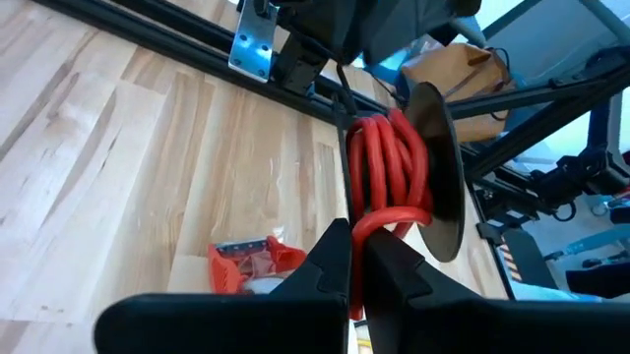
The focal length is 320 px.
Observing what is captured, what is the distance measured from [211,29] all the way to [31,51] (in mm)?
180

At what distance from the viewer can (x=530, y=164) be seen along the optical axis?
73.5 cm

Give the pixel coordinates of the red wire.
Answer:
(388,172)

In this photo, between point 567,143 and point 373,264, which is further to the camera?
point 567,143

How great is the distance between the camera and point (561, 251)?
2.27 m

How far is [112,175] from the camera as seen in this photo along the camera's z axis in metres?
0.26

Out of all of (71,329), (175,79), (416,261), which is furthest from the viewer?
(175,79)

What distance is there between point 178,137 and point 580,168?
70.8cm

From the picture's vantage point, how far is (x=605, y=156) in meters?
0.58

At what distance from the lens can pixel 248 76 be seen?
38.0 centimetres

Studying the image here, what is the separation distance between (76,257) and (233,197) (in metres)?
0.13

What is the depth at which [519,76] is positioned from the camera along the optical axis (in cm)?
112.7

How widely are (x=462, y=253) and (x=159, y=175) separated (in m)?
0.40

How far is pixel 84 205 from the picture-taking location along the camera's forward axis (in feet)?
0.77

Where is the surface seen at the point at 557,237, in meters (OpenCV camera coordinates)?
(1.821, 0.435, 2.394)

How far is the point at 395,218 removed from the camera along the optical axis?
0.09m

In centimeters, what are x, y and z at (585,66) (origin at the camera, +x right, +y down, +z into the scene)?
(35.7, -15.2, 42.1)

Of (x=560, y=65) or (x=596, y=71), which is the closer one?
(x=596, y=71)
